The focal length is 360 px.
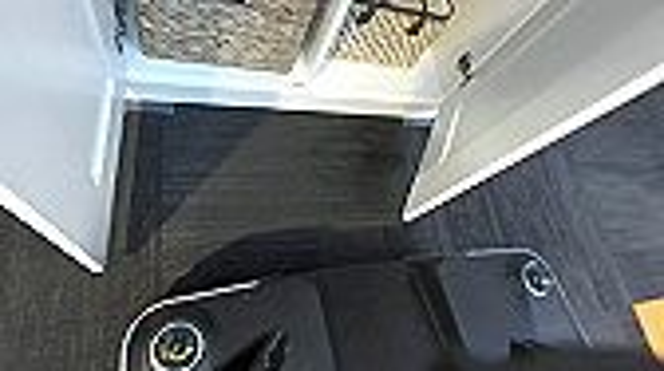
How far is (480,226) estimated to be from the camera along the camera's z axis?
0.952 meters

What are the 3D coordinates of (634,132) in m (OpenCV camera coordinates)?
(1.179, -0.241, 1.353)

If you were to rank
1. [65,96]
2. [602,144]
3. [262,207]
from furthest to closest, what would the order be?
[602,144] → [262,207] → [65,96]

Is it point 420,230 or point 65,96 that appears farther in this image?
point 420,230

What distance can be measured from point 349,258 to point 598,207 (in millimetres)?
878

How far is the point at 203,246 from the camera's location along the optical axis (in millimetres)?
700

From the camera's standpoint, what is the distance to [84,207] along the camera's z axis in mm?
460

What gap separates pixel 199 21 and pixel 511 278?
71.6 centimetres

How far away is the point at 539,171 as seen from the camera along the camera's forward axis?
43.24 inches

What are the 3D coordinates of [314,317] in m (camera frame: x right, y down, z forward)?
(-0.017, 0.157, 0.454)

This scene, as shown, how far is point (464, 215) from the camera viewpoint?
95.2 centimetres

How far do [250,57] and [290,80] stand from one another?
0.103 m

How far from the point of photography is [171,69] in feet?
2.395

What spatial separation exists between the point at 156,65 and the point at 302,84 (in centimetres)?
30.9

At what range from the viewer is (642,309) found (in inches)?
39.75

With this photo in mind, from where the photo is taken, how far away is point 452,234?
0.919m

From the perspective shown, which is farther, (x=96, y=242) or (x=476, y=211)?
(x=476, y=211)

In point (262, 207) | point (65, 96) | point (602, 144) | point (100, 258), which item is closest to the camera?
point (65, 96)

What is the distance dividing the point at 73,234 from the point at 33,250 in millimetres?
269

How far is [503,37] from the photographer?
0.788 meters

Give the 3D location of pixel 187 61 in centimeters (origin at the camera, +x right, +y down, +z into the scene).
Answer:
(-29.1, -28.0, 74.0)

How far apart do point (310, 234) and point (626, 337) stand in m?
0.917

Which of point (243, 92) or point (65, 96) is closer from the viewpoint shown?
point (65, 96)
